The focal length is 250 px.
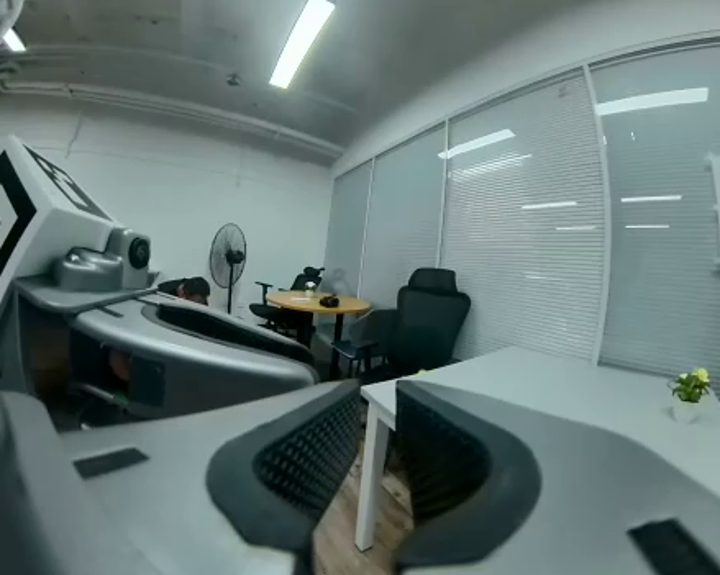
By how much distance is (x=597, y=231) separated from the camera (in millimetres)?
826

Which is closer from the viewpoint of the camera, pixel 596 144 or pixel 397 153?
pixel 596 144

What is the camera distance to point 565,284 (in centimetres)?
97.7

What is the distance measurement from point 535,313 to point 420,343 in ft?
2.269

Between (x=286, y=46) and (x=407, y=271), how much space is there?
6.728 feet

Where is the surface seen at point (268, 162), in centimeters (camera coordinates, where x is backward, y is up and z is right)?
(-285.2, 156.3, -121.0)

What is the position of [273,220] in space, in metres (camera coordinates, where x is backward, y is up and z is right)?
(-2.964, 0.820, -1.102)

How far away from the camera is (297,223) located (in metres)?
3.099

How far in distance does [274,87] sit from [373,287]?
2.638m

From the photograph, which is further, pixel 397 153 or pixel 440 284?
pixel 397 153

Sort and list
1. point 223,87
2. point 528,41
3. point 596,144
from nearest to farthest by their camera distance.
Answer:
point 596,144 → point 528,41 → point 223,87

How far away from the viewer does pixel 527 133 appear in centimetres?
106.6

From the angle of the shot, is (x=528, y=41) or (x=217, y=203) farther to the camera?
(x=217, y=203)

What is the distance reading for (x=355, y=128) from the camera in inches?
108.05

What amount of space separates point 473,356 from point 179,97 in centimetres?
404.1

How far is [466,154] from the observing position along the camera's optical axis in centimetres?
144.0

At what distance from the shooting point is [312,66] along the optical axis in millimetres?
2091

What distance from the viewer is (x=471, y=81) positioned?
1.338m

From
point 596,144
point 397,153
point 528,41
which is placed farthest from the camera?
point 397,153

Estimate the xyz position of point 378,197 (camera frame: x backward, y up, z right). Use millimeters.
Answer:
(-2313, 882, 170)

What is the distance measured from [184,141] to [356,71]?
86.74 inches

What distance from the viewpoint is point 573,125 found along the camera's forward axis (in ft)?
2.759

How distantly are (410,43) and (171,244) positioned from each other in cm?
334.3
